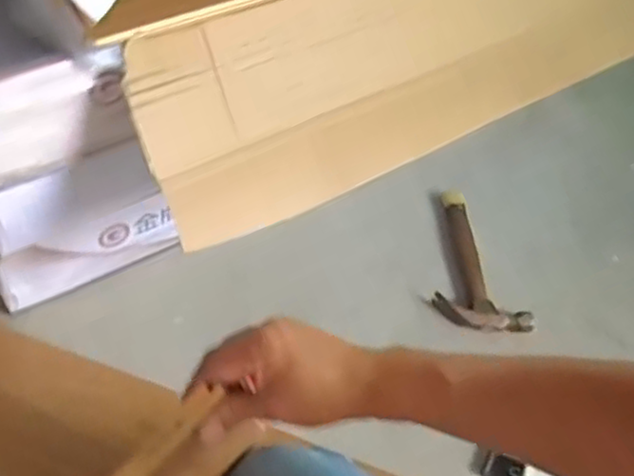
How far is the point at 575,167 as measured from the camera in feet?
4.307

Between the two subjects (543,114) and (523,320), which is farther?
(543,114)

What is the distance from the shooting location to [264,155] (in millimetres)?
843

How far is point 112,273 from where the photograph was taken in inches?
40.88

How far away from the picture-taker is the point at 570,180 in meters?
1.301

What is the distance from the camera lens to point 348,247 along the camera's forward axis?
3.527 feet

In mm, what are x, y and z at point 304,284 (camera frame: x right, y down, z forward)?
(-22, 70, 1074)

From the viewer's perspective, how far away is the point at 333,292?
1.077m

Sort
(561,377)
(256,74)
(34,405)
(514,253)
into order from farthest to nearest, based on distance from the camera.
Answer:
1. (514,253)
2. (34,405)
3. (256,74)
4. (561,377)

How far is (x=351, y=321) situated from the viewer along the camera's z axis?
1081 mm

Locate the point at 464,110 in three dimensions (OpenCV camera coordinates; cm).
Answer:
(21.9, -19.4, 104.1)

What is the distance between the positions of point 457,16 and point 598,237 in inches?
19.51

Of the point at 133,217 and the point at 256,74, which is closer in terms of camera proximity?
the point at 256,74

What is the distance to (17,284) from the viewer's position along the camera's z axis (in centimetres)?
96.0

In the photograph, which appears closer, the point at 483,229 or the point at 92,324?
the point at 92,324

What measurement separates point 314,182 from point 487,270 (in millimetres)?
426

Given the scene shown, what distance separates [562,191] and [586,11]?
31.7 cm

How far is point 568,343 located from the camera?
1.129 m

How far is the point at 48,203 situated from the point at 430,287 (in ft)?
1.966

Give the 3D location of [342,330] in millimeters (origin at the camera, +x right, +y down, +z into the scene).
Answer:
(36, 140, 1084)

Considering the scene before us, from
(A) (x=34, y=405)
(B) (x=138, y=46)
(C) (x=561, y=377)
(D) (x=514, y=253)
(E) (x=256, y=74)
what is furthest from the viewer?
(D) (x=514, y=253)

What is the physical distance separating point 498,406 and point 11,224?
2.197ft

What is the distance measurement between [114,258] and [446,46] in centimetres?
59.0
